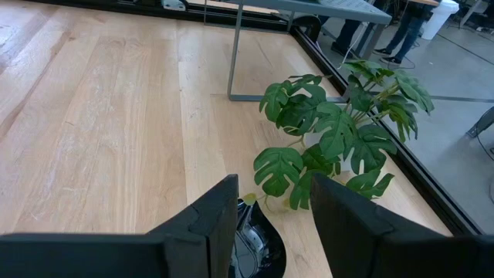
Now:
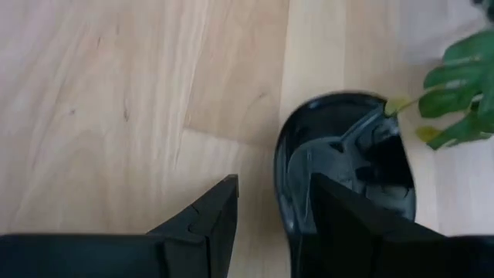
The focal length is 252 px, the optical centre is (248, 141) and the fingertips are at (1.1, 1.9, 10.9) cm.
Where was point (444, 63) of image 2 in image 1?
[257, 171]
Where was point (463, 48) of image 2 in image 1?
[260, 160]
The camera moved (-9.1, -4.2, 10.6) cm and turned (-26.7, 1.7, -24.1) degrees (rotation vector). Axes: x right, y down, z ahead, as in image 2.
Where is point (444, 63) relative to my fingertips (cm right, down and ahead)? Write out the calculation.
Match in image 1: (257, 171)
Lens distortion: small
With the camera's turn undone = (257, 171) rotated by (26.7, -1.7, 24.1) degrees = (262, 53)
Parallax in x = 262 - 444 = -182 px
Pixels from centre = 262 - 248 = 14 px
Depth = (focal length × move right - pixels from centre × move ahead) / parallax = (252 × (-9.1) - 14 × 10.6) / (-182) = (-2293.2 - 148.4) / (-182) = -2441.6 / (-182) = 13.4 cm
Right of the camera ≈ 10.6 cm
Down from the camera ≈ -4.2 cm
Offset = (right, down, depth) - fingertips = (10.6, -4.2, 13.4) - (1.1, 1.9, 10.9) = (9.5, -6.1, 2.5) cm
Is that point where the fingertips would close? no
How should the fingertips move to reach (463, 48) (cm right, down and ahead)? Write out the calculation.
Match in image 1: (260, 160)
Lens distortion: small
With the camera's turn undone = (260, 160) rotated by (26.7, -1.7, 24.1) degrees = (270, 43)
Parallax in x = 270 - 463 = -193 px
Pixels from centre = 270 - 248 = 22 px
Depth = (focal length × move right - pixels from centre × move ahead) / parallax = (252 × (-9.1) - 22 × 10.6) / (-193) = (-2293.2 - 233.2) / (-193) = -2526.4 / (-193) = 13.1 cm
Right of the camera ≈ 11.4 cm
Down from the camera ≈ -4.9 cm
Offset = (right, down, depth) - fingertips = (11.4, -4.9, 13.1) - (1.1, 1.9, 10.9) = (10.3, -6.8, 2.2) cm
Is that point where the fingertips would close? no
